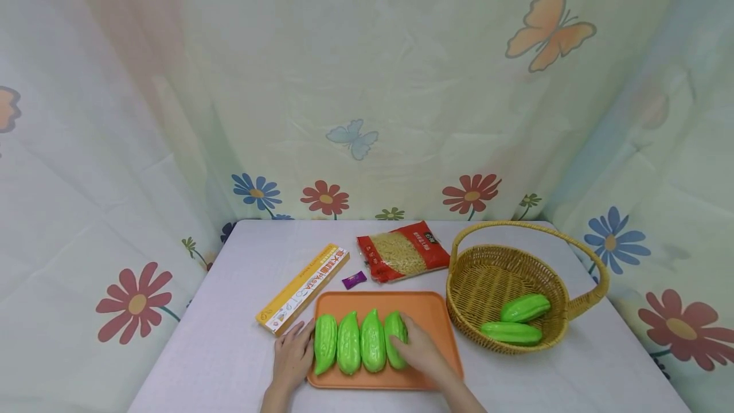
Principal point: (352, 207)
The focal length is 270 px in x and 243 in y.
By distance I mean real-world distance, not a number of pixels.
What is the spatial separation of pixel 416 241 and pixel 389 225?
0.144 m

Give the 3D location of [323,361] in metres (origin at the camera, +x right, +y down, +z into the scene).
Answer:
(-0.057, 0.331, 0.528)

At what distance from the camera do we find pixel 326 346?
0.544 metres

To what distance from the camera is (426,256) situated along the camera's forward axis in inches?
28.20

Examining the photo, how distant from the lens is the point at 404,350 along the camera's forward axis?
19.02 inches

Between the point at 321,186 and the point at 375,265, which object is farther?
the point at 321,186

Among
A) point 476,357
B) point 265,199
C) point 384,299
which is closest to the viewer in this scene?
point 476,357

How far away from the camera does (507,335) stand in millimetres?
526

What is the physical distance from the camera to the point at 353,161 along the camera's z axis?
71.6cm

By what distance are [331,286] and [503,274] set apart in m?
0.438

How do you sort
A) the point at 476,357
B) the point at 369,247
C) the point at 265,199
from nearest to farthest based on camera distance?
the point at 476,357 → the point at 369,247 → the point at 265,199

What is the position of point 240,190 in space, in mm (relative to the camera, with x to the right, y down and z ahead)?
(-344, -60, 837)

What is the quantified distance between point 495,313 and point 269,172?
0.684 m

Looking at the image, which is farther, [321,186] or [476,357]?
[321,186]

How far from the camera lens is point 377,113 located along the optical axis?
61.8 cm

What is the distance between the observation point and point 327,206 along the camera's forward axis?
864 mm

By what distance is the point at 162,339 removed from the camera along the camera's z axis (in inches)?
24.30

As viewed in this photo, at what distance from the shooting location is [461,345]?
0.563 meters

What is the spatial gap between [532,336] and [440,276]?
220 millimetres

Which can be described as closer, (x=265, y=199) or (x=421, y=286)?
(x=421, y=286)

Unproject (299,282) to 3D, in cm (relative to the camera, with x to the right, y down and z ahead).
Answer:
(-13.5, 20.8, 68.7)

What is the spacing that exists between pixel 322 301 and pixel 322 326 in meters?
0.093

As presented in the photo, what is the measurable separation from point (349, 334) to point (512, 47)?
70.4 centimetres
